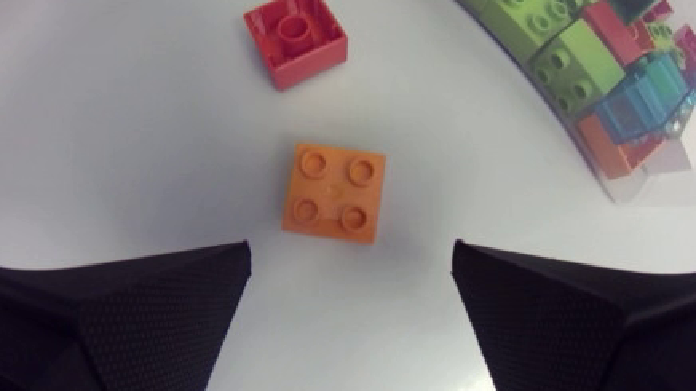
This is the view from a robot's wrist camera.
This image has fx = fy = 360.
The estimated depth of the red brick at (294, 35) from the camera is 13.8 centimetres.
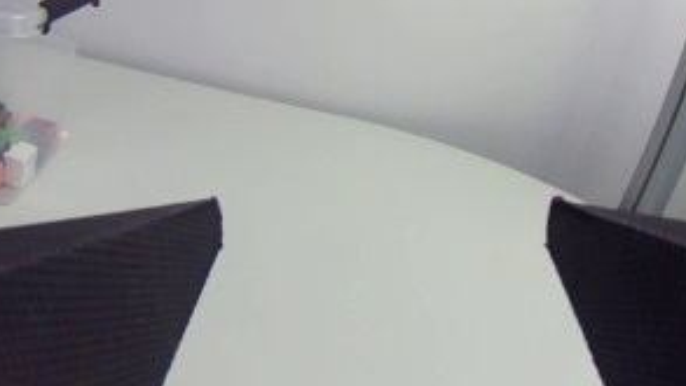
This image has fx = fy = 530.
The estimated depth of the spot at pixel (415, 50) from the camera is 80.5 centimetres.
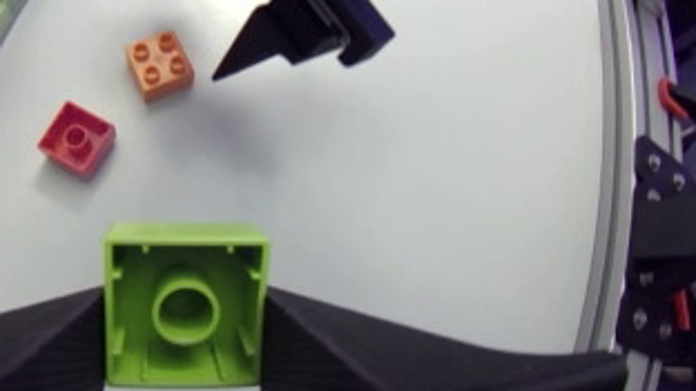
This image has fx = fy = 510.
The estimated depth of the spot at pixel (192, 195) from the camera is 27.5 centimetres.
